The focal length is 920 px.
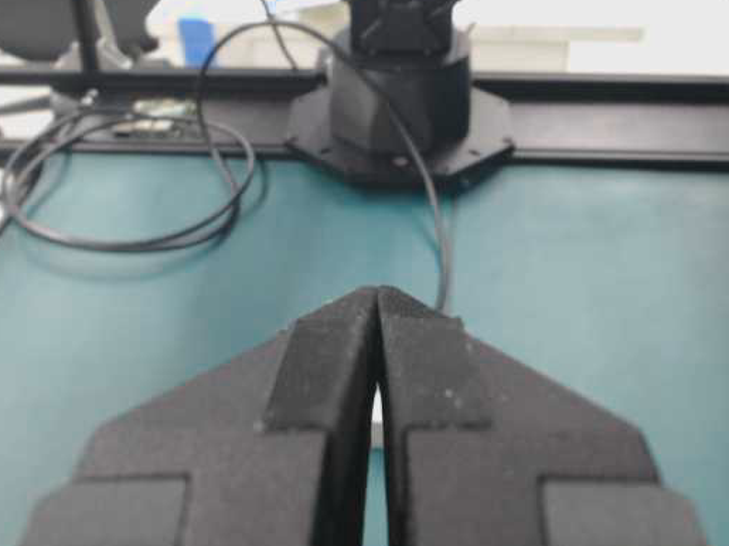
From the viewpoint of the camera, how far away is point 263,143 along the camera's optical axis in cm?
84.8

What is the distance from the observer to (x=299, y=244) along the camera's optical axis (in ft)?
2.354

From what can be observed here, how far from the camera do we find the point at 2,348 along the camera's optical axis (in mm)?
600

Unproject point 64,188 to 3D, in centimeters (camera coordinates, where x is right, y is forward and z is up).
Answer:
(-25.6, 79.4, 7.2)

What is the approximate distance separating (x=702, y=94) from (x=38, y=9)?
155.7 centimetres

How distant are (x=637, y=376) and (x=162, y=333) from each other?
310 mm

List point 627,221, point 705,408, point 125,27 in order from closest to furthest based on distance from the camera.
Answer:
point 705,408 → point 627,221 → point 125,27

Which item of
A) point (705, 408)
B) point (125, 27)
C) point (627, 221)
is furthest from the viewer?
point (125, 27)

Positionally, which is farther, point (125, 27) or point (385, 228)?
point (125, 27)

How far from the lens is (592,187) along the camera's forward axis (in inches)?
31.55

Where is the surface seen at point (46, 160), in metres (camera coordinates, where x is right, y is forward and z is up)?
(-0.286, 0.837, 0.101)

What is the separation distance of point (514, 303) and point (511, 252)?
0.072m

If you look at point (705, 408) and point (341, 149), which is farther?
point (341, 149)

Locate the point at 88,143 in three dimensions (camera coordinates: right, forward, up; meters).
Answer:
(-0.254, 0.858, 0.119)

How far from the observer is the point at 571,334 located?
609 mm

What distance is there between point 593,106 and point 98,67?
0.499 metres

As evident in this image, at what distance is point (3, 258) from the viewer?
701 millimetres

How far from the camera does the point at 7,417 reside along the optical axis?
0.541 metres

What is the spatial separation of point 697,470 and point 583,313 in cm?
15.9

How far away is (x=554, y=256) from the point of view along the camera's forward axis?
69.7 cm

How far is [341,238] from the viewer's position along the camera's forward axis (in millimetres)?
726

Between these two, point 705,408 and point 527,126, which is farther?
point 527,126

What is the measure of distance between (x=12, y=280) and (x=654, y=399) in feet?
1.488
